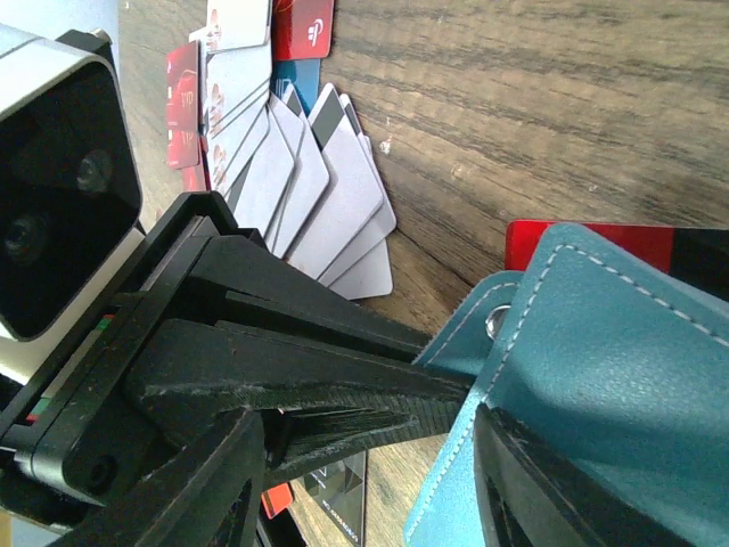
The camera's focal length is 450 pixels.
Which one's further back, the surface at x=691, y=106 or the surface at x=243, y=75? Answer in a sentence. The surface at x=243, y=75 is further.
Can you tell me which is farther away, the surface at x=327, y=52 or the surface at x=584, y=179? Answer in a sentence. The more distant is the surface at x=327, y=52.
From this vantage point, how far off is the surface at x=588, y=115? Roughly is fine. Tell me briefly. Close to 90 mm.
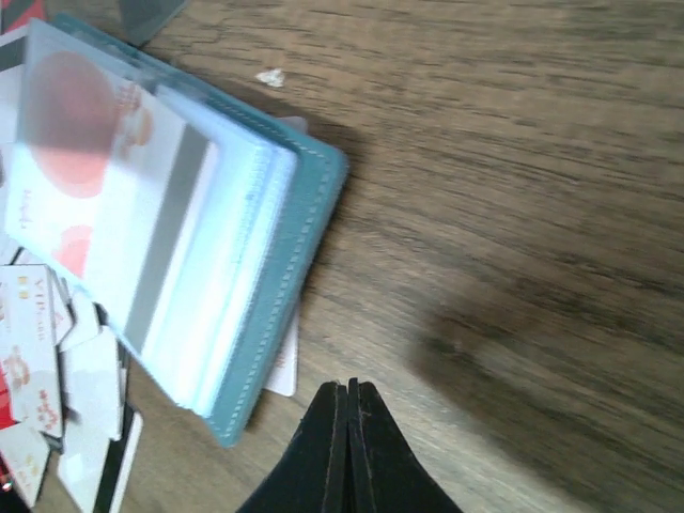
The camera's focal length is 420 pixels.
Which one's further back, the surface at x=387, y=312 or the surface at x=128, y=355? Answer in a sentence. The surface at x=128, y=355 is further.
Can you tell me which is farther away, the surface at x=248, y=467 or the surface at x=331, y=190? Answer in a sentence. The more distant is the surface at x=248, y=467.
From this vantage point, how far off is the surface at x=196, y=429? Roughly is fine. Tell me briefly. Close to 159 mm.
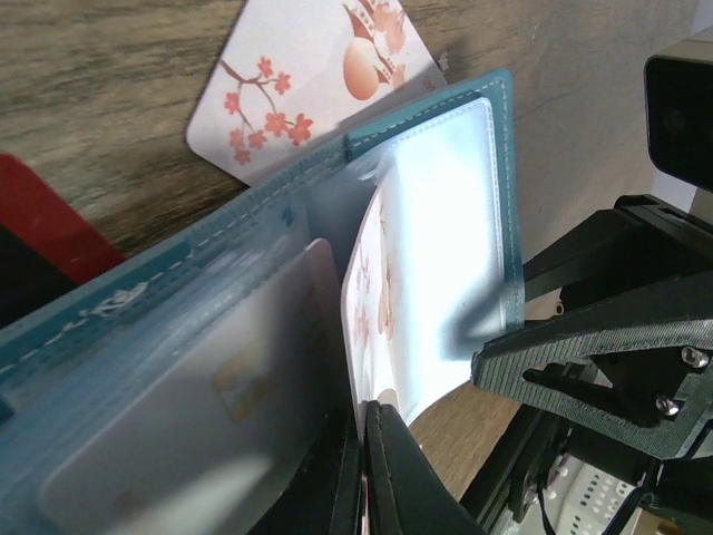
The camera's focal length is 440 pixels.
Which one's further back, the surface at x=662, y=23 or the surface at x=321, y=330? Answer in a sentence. The surface at x=662, y=23 is further.
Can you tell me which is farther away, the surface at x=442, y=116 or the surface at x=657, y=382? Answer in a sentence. The more distant is the surface at x=657, y=382.
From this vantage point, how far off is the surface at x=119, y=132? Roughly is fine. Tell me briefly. Close to 62 mm.
